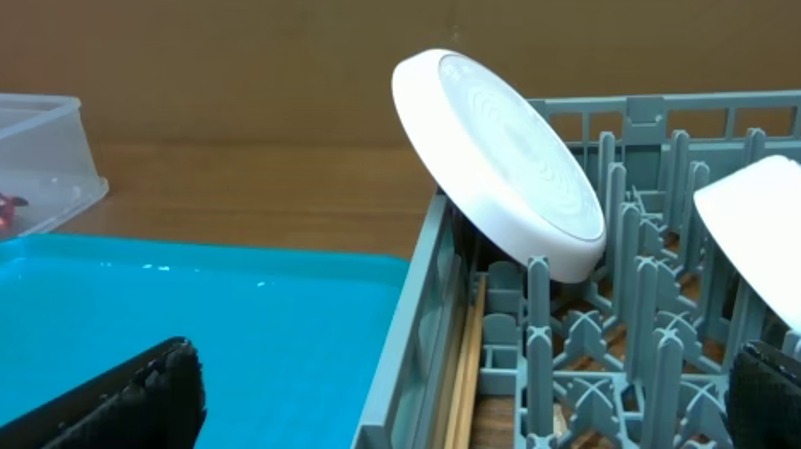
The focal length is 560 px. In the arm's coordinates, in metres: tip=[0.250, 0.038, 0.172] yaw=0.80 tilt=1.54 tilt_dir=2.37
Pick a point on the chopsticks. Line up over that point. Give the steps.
Chopsticks: pixel (468, 364)
Spot straight below the gripper: below the image
Gap right in the image ≈ -0.008 m
Gap up in the image ≈ 0.154 m
Image right, in the arm's axes = (cos(yaw), sin(yaw)) = (cos(0.80), sin(0.80)) = (0.697, 0.717)
Image up, in the arm's axes = (-sin(yaw), cos(yaw)) = (-0.717, 0.697)
Move = gap right × image right + gap up × image up = -0.008 × (0.697, 0.717) + 0.154 × (-0.717, 0.697) = (-0.116, 0.102) m
Goal = tip + move = (0.250, 0.038) + (-0.116, 0.102) = (0.134, 0.140) m
Length of the move = √((-0.116)² + 0.102²) = 0.154 m
Lined up to begin with (within 0.02 m)? 0.154 ≥ 0.02, so no
